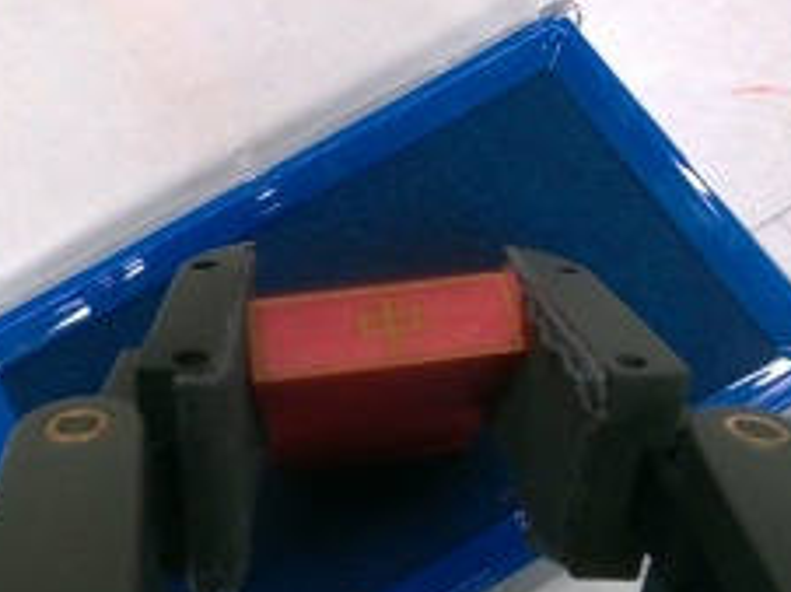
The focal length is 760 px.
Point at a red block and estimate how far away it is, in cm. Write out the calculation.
Location: (379, 366)
Opposite edges: (255, 386), (522, 353)
Apparent size = √((522 − 255)² + (386 − 353)²) = 269 px
Physical size ≈ 3.4 cm
Distance from the camera = focal length × physical size ÷ apparent size = 760 × 3.4 ÷ 269 = 9.6 cm
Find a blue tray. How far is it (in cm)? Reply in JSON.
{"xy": [708, 260], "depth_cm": 12.9}
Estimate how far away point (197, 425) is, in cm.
8.2
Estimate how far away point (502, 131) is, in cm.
14.0
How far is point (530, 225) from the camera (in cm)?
13.5
